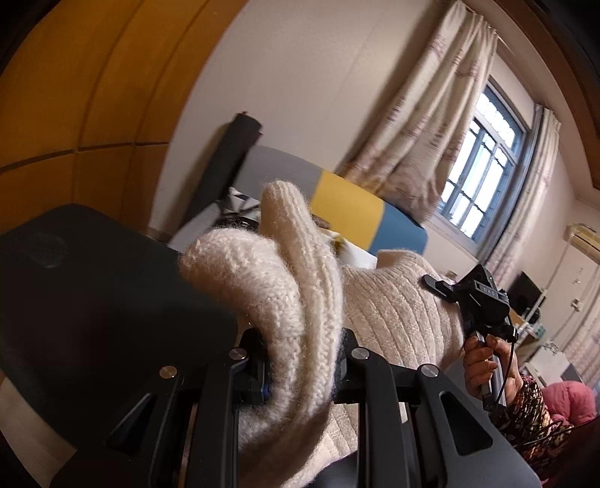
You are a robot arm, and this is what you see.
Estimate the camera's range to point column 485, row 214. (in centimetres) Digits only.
152.8
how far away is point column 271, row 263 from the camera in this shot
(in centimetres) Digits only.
10.0
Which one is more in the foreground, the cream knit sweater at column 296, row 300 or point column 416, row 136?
cream knit sweater at column 296, row 300
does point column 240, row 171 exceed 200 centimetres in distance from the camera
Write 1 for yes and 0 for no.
0
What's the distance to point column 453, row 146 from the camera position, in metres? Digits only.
0.948
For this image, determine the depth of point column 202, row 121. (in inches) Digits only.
43.8
